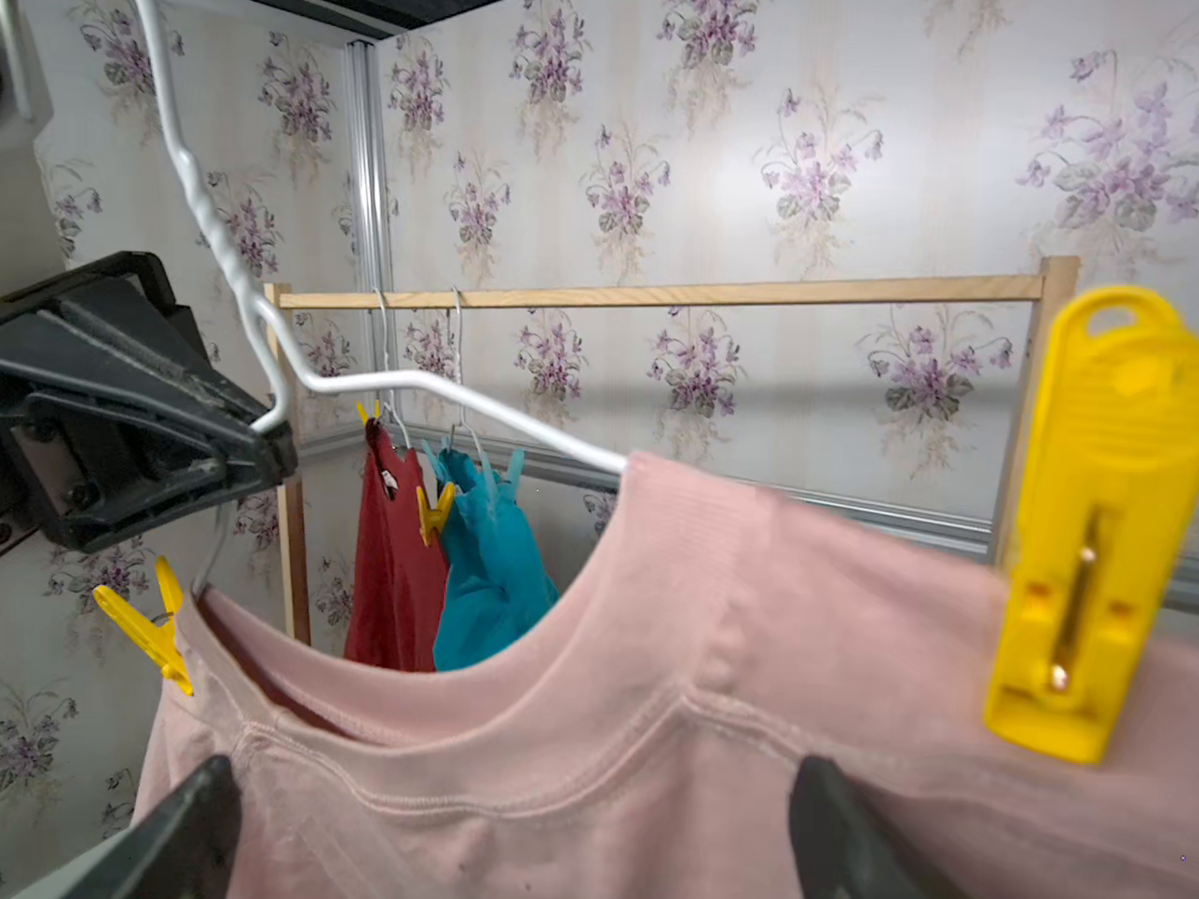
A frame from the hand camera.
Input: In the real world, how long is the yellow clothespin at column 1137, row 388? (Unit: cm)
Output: Around 5.3 cm
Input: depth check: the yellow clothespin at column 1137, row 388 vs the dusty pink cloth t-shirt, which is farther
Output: The dusty pink cloth t-shirt
